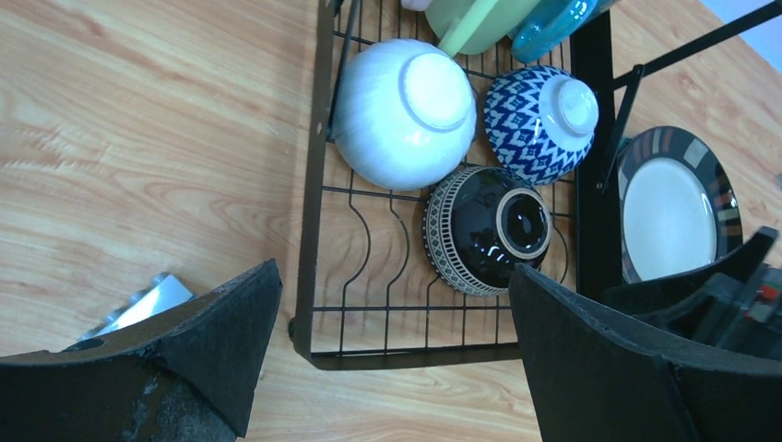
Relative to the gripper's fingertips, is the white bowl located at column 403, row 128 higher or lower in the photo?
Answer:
higher
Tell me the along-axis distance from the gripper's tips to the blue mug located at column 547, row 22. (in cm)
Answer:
27.7
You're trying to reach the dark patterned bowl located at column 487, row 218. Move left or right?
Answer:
right
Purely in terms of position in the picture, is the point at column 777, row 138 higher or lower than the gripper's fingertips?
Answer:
higher
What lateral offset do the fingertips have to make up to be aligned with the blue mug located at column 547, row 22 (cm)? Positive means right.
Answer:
13.1
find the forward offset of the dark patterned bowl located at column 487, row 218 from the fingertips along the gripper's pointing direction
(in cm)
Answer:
10.5
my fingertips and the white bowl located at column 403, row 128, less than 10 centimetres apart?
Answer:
no
